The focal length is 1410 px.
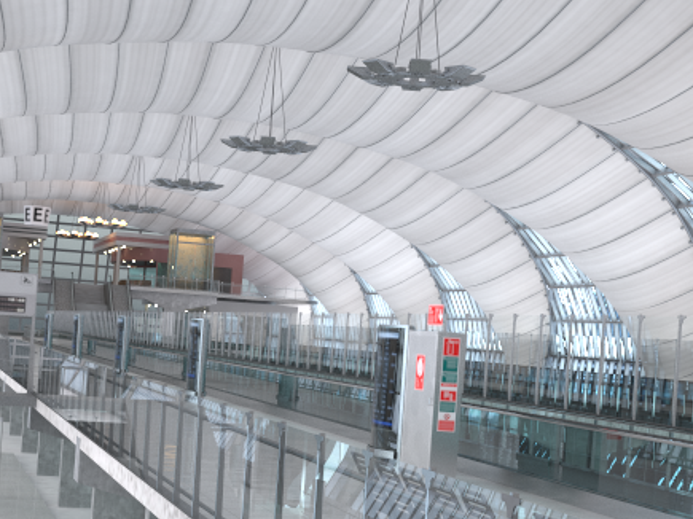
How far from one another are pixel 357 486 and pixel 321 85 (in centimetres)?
5674

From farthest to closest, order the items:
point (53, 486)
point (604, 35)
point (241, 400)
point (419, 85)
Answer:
point (53, 486), point (604, 35), point (419, 85), point (241, 400)

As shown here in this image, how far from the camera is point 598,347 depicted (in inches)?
737

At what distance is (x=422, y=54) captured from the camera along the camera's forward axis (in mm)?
50385

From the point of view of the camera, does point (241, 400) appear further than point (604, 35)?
No

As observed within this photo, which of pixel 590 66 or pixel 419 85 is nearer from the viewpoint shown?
pixel 419 85

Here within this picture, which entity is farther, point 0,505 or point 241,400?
point 0,505

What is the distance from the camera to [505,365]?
70.8ft

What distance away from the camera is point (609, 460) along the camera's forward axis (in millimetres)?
14929

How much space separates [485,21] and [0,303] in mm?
22458

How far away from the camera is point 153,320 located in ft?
179

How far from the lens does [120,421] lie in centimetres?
1692

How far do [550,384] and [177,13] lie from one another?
2897cm

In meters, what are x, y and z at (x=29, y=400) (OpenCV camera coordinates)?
(-6.57, 2.92, 29.06)

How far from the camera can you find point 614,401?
18.1 metres

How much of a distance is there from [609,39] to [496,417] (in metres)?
31.8

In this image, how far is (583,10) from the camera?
46.3m

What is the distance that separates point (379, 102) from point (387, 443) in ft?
156

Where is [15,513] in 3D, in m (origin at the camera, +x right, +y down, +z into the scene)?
(-11.15, 8.55, 46.97)

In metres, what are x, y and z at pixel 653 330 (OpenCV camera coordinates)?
(3.76, 0.87, 17.34)

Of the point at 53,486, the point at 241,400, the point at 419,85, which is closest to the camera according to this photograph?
the point at 241,400

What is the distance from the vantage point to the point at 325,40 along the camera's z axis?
49.5 meters

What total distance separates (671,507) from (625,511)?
0.74 metres
